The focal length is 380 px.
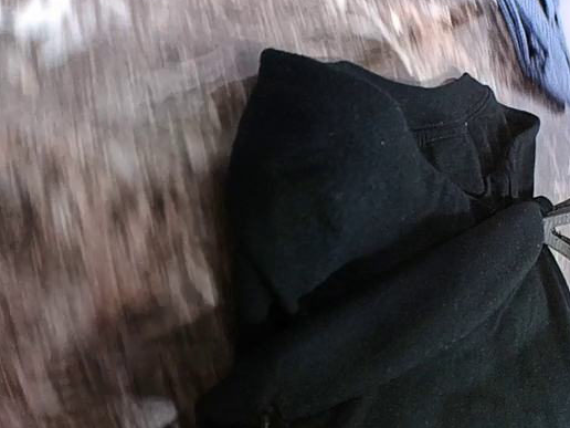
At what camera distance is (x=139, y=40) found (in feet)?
0.308

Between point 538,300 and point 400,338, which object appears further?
point 538,300

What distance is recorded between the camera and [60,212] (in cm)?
7.8

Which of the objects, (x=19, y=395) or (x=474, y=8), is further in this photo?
(x=474, y=8)

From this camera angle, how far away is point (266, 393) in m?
0.091

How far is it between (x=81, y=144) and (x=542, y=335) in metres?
0.277

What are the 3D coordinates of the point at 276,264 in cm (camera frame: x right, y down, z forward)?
(-0.2, 1.3, 10.0)

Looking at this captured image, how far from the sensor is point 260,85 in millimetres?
108

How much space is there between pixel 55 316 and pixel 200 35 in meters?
0.089

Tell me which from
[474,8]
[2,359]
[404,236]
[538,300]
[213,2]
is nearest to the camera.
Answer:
[2,359]

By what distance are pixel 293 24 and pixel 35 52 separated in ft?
0.297

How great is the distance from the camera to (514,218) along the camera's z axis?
0.195 m

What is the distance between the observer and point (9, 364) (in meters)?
0.066

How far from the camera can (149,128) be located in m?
0.094

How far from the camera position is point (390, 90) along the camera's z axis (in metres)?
0.155

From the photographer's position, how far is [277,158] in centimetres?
10.1

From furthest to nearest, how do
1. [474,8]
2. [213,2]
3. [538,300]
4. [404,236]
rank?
1. [474,8]
2. [538,300]
3. [404,236]
4. [213,2]

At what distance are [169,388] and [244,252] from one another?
0.042 meters

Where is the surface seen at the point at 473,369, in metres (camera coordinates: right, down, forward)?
(0.092, 0.074, 0.157)

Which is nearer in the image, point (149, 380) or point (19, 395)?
point (19, 395)

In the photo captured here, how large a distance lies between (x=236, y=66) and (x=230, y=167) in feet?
0.113

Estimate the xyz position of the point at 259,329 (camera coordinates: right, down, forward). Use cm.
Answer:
(-0.7, 3.2, 10.1)

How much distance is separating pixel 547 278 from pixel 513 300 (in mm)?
68
